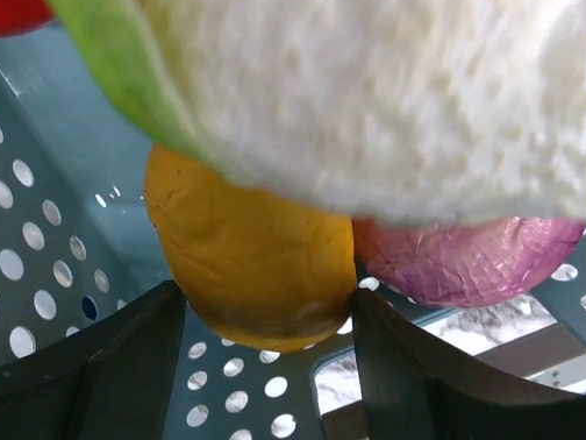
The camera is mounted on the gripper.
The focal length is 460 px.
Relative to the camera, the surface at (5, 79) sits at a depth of 0.146m.
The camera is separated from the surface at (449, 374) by 0.077m.
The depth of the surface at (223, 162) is 0.085m.
